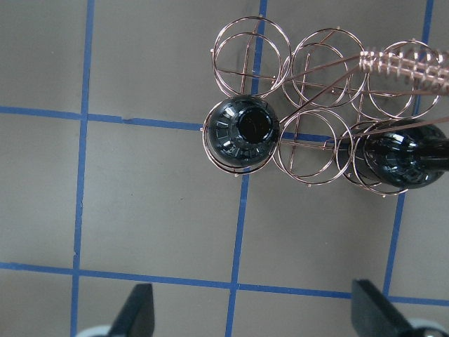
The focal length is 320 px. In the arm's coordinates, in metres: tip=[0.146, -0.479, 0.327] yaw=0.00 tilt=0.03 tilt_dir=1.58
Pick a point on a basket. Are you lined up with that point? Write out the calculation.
Basket: pixel (316, 140)
Spot straight below the gripper: (235, 194)
Error right in the image ≈ 0.121 m
Error up in the image ≈ 0.078 m
Image right, in the arm's axes = (cos(yaw), sin(yaw)) = (cos(0.00), sin(0.00)) = (1.000, 0.000)
Image up, in the arm's axes = (-sin(yaw), cos(yaw)) = (0.000, 1.000)
Move = error right × image right + error up × image up = 0.121 × (1.000, 0.000) + 0.078 × (0.000, 1.000) = (0.121, 0.078) m
Goal = tip + move = (0.146, -0.479) + (0.121, 0.078) = (0.267, -0.401) m
Distance to move = √(0.121² + 0.078²) = 0.144 m
Lined up (within 0.02 m)? 0.144 ≥ 0.02, so no
